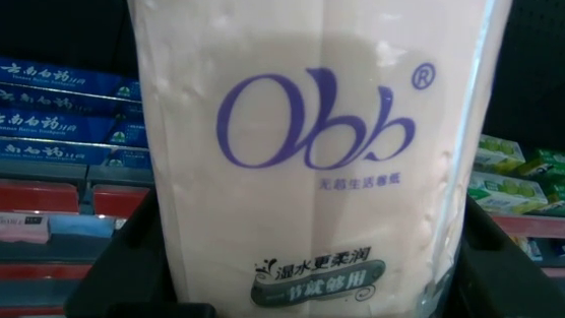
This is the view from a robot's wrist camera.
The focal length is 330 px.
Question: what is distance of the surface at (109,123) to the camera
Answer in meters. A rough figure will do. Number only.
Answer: 0.33

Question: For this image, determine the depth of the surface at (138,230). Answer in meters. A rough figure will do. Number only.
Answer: 0.09

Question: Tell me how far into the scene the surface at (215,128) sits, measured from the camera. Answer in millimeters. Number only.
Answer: 62

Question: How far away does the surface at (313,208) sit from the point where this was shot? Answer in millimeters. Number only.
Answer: 68

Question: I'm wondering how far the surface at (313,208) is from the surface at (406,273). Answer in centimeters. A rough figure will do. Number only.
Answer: 3

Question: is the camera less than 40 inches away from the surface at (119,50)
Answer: yes

